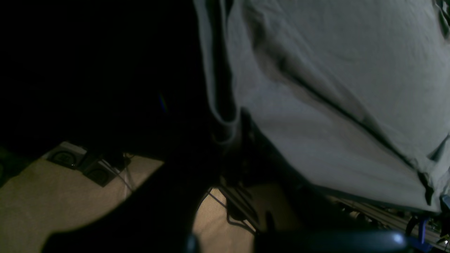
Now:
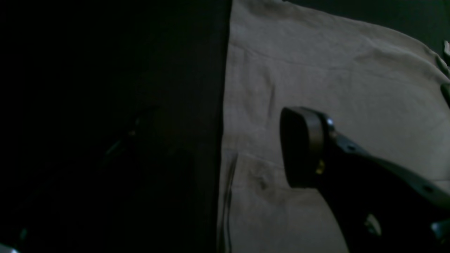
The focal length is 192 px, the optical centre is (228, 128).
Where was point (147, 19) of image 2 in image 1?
out of view
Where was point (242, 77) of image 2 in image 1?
out of view
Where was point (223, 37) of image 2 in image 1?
out of view
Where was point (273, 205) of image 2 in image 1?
[254, 75]
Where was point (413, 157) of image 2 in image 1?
[405, 108]
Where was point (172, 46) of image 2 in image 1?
out of view
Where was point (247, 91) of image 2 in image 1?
out of view
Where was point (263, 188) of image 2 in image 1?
[248, 40]
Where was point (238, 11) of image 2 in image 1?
out of view
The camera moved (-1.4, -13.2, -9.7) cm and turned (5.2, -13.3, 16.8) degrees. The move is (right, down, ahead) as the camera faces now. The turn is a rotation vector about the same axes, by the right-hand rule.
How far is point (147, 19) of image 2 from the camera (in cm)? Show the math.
In image 1: out of view, so can't triangulate
Estimated depth ≈ 22.3 cm
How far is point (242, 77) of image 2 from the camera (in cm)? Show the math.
In image 1: out of view, so can't triangulate
Estimated depth ≈ 24.0 cm
